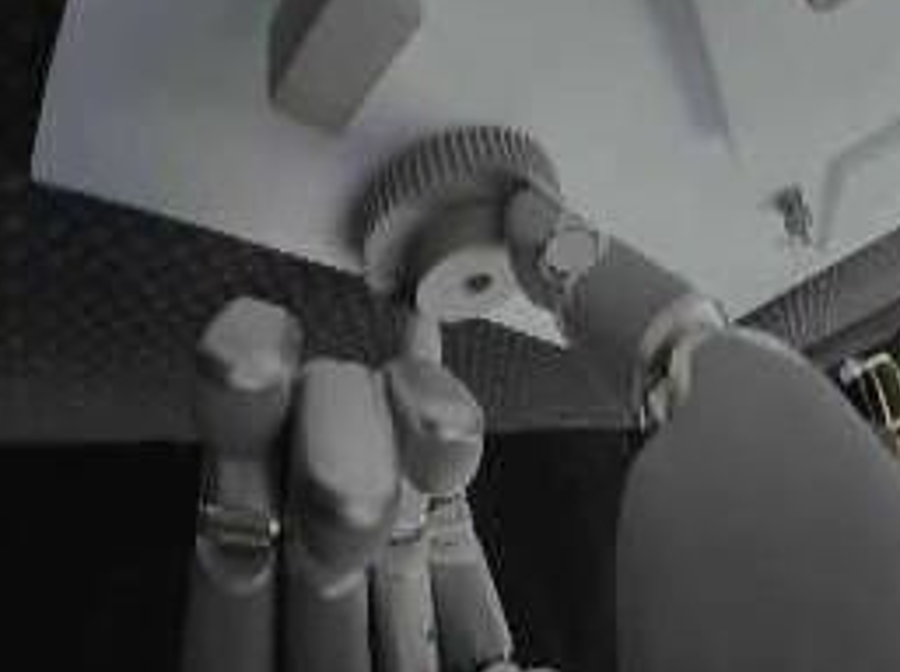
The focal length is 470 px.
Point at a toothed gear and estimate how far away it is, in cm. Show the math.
Position in the image: (453, 169)
Edges: (362, 246), (532, 140)
Size in pixels = √((532 − 362)² + (246 − 140)²) = 200 px
True size ≈ 4.9 cm
Depth = focal length × true size ÷ size in pixels = 470 × 4.9 ÷ 200 = 11.5 cm
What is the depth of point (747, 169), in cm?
16.4
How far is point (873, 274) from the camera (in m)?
0.399
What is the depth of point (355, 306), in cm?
17.1
